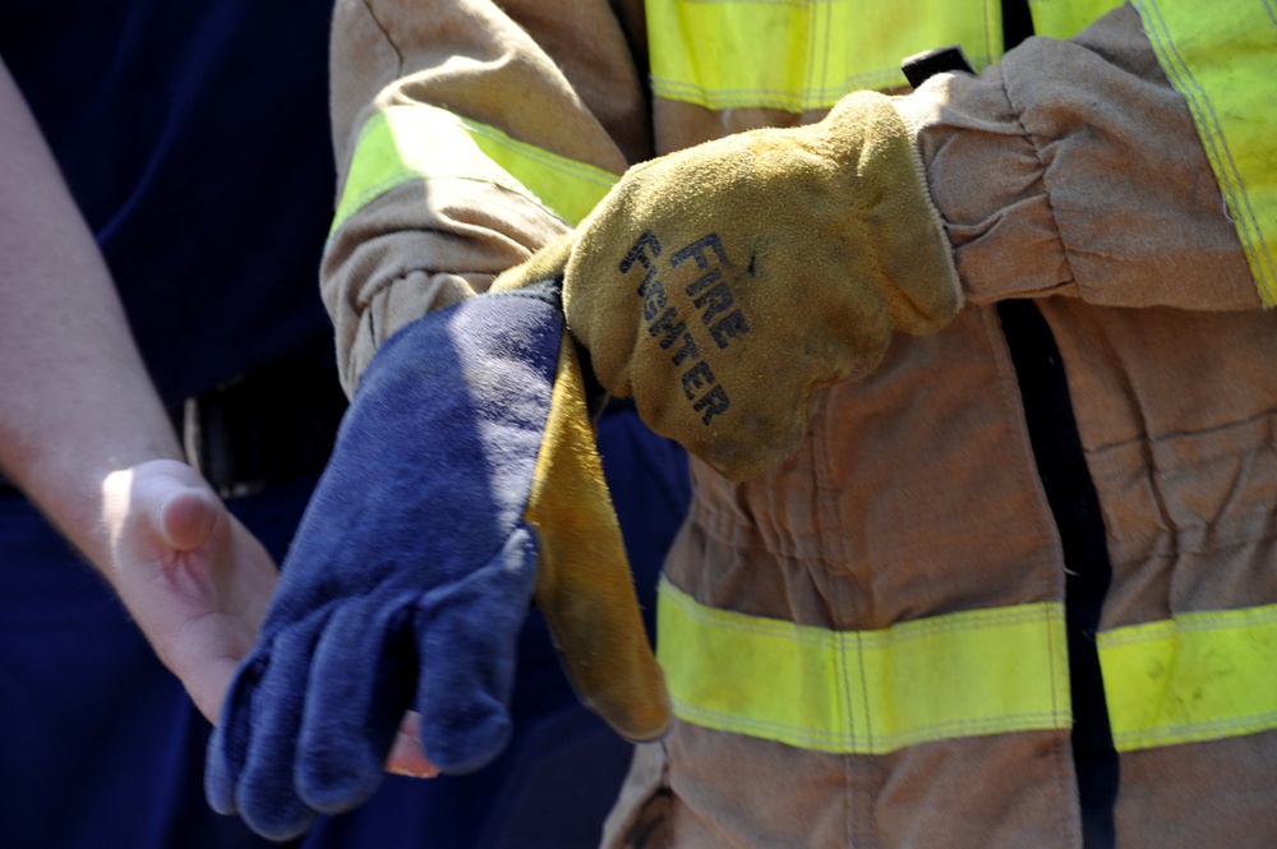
Prompt: Determine the physical width of the yellow reflective stripe at (863, 676). I need it in cm.
Response: 6.1 cm

Prompt: What's the actual width across the blue and tan glove at (754, 276) (cm)?
Response: 13.9 cm

Prompt: Which object has the greater depth, the black belt at (264, 423) or the yellow reflective stripe at (863, 676)?
Response: the black belt

